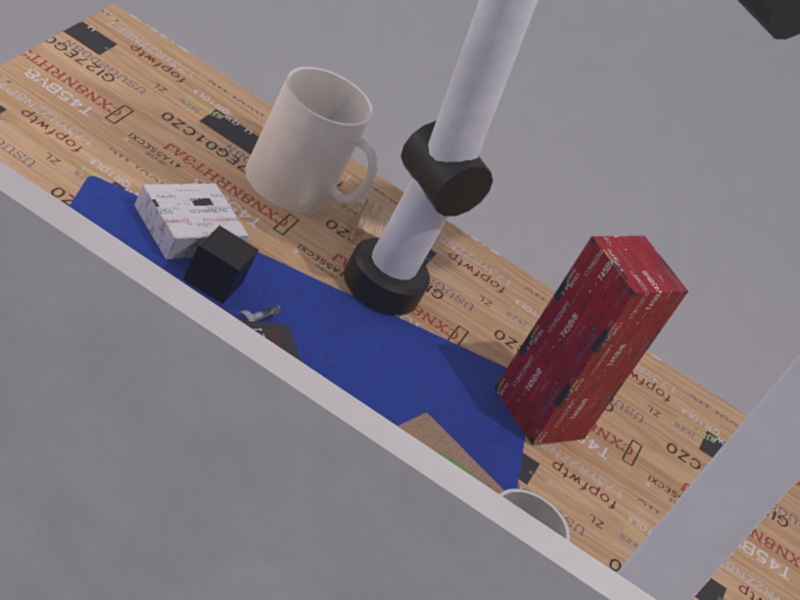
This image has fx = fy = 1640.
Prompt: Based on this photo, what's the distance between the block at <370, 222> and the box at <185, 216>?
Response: Roughly 0.7 ft.

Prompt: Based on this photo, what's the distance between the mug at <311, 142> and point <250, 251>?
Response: Roughly 0.5 ft.

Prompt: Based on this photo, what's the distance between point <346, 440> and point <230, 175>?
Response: Roughly 2.8 ft.

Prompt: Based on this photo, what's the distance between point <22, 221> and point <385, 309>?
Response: Roughly 2.5 ft.

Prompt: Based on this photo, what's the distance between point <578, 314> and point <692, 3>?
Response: Roughly 11.3 ft.

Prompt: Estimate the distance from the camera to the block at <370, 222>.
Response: Roughly 5.4 ft.

